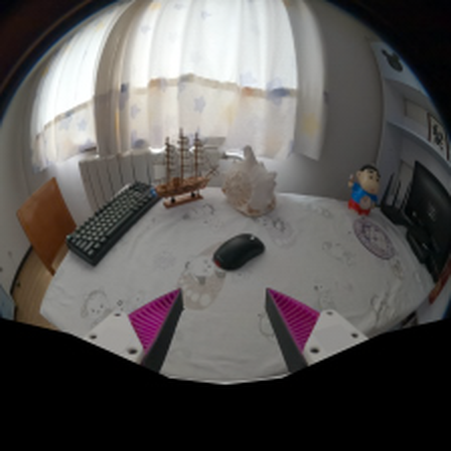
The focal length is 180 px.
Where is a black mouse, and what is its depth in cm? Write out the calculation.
Position in the image: (238, 250)
Edges: (230, 240), (244, 262)
Size in the image = √((244 − 230)² + (262 − 240)²) = 26 px
Actual size ≈ 5.6 cm
Distance = focal length × actual size / size in the image = 180 × 5.6 / 26 = 38.8 cm
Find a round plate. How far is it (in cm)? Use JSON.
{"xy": [375, 236], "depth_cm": 48.1}
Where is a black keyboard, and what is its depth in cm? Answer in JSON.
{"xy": [111, 222], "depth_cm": 39.5}
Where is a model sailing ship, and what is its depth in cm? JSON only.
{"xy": [186, 170], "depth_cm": 49.6}
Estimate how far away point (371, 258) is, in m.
0.395
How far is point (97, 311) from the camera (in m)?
0.236
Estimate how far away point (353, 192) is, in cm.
60.0
